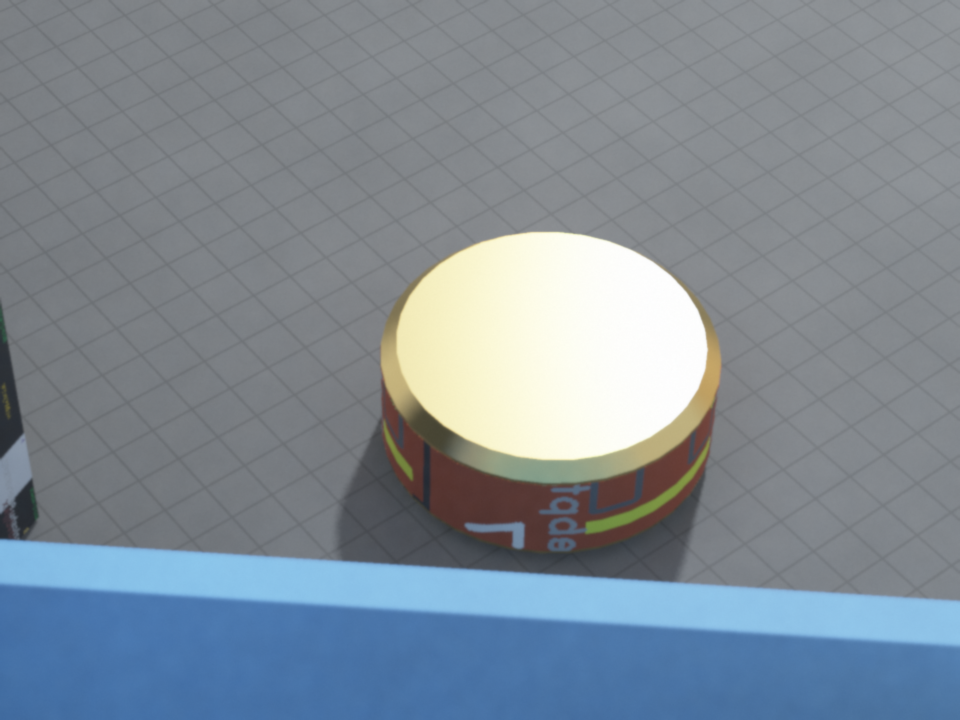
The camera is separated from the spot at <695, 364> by 24 inches.
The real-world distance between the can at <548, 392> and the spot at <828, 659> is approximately 9 inches.
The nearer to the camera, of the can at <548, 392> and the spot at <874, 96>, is the can at <548, 392>.
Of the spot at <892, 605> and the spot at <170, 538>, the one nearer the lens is the spot at <892, 605>.
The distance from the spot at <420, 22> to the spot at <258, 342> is 5 inches.
